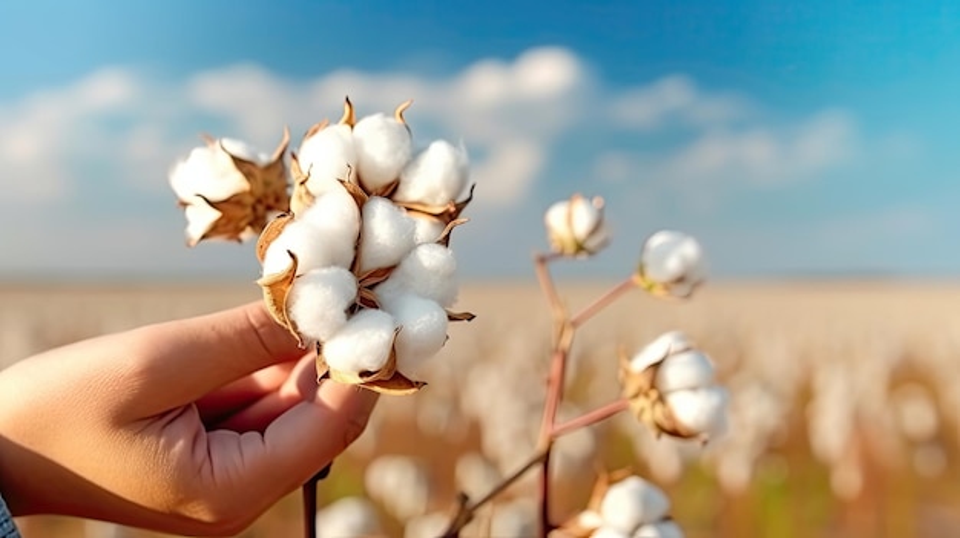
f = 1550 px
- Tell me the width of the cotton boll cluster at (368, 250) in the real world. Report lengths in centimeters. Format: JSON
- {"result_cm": 9.9}
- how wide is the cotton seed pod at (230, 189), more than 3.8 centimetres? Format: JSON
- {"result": true}
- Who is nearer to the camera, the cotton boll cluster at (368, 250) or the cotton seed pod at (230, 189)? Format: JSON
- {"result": "cotton boll cluster"}
